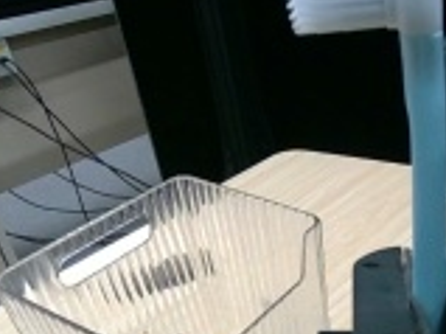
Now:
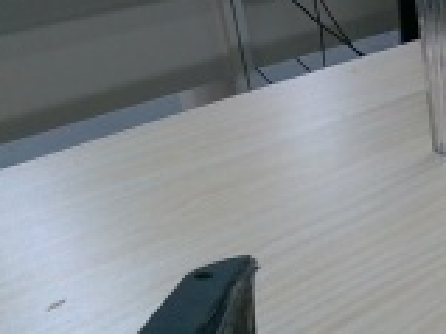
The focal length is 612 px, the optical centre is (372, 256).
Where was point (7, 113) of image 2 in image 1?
out of view
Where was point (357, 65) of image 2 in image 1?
[43, 295]
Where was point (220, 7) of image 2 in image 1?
out of view
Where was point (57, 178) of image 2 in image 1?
out of view
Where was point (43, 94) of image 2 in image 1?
out of view
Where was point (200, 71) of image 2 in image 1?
out of view
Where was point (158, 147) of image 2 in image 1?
out of view
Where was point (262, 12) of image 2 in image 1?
out of view
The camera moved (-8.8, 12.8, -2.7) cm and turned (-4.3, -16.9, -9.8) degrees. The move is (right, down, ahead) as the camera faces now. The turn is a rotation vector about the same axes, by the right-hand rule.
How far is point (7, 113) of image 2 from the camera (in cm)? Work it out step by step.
Same point in image 1: out of view, so can't triangulate
Depth by eye ≈ 125.0 cm
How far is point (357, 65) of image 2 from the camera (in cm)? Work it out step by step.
Same point in image 1: (43, 295)
Lens distortion: small
Corrected for the turn = (43, 295) rotated by (4.3, 16.9, 9.8) degrees = (250, 211)
Shift in y = 211 - 65 = 146 px
Pixels from centre = 211 - 256 = -45 px
Depth = (focal length × move down - pixels from centre × move ahead) / shift = (612 × 12.8 - (-45) × (-2.7)) / 146 = (7833.6 - 121.5) / 146 = 7712.1 / 146 = 52.8 cm
